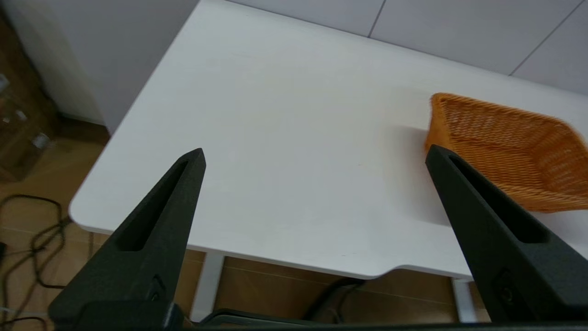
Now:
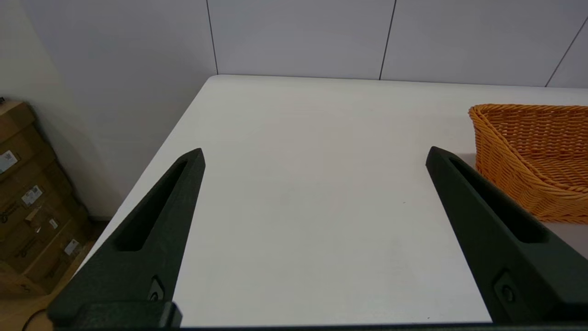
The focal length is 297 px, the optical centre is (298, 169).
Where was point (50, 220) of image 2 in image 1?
[18, 112]
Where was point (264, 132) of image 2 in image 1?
[251, 75]
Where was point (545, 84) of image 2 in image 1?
[510, 73]
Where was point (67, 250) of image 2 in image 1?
[36, 143]
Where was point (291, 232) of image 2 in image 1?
[264, 176]
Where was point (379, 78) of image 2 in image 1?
[369, 35]
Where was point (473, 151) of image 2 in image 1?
[425, 130]
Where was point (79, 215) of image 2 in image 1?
[48, 110]
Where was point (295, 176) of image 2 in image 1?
[273, 126]
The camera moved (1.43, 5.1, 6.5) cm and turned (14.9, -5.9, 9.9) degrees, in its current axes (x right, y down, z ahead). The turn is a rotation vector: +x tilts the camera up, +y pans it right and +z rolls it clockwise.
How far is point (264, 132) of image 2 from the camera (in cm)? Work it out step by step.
In image 1: (251, 75)
Lens distortion: small
Without the rotation = (251, 75) rotated by (-14.9, 5.9, -9.9) degrees = (275, 162)
Shift in y = 162 - 132 = 30 px
Pixels from centre = 162 - 169 = -7 px
Depth = (focal length × move down - pixels from centre × move ahead) / shift = (297 × 5.1 - (-7) × 6.5) / 30 = (1514.7 - (-45.5)) / 30 = 1560.2 / 30 = 52.0 cm
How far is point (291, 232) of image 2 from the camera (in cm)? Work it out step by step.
In image 1: (264, 176)
Lens distortion: small
Without the rotation = (264, 176) rotated by (-14.9, 5.9, -9.9) degrees = (303, 258)
Shift in y = 258 - 232 = 26 px
Pixels from centre = 258 - 169 = 89 px
Depth = (focal length × move down - pixels from centre × move ahead) / shift = (297 × 5.1 - 89 × 6.5) / 26 = (1514.7 - 578.5) / 26 = 936.2 / 26 = 36.0 cm
